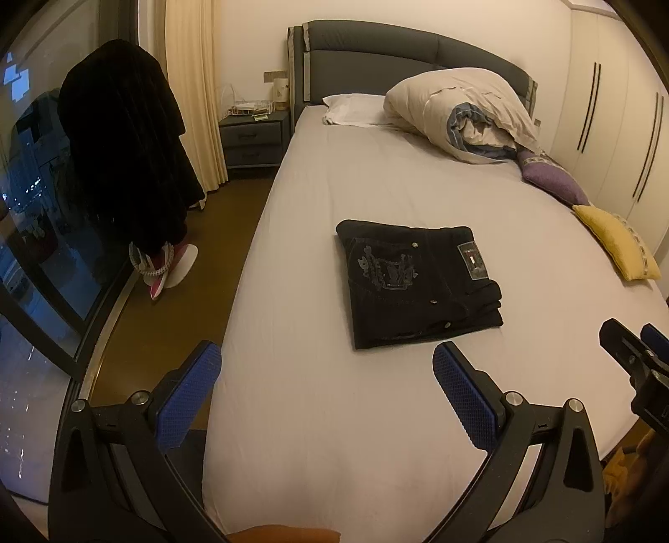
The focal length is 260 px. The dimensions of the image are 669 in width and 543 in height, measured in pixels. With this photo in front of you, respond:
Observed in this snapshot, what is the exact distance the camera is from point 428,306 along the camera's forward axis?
1.180 feet

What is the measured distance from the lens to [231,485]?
20.4 cm

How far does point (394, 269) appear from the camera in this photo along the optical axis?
416 millimetres

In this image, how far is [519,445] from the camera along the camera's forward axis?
46mm

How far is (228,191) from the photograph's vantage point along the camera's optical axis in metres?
1.74

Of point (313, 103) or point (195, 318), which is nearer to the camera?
point (195, 318)

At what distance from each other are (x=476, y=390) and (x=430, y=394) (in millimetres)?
260

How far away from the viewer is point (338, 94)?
1.40m

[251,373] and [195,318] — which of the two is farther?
[195,318]

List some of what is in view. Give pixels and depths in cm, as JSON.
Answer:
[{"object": "nightstand", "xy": [255, 138], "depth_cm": 152.2}, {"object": "dark coat", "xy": [121, 146], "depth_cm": 57.6}, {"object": "white bed", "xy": [334, 417], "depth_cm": 27.6}]

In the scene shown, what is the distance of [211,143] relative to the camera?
4.811 feet

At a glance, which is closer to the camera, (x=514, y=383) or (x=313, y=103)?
(x=514, y=383)

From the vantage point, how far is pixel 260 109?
1.48m

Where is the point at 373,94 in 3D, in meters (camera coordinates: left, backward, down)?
(-0.308, -1.458, -1.216)

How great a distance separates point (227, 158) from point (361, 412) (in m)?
1.84

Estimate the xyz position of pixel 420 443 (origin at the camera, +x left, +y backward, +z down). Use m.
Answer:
(-0.110, -0.247, 0.205)

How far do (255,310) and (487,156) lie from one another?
1.11 m

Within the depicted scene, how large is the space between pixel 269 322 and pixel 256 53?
6.589ft
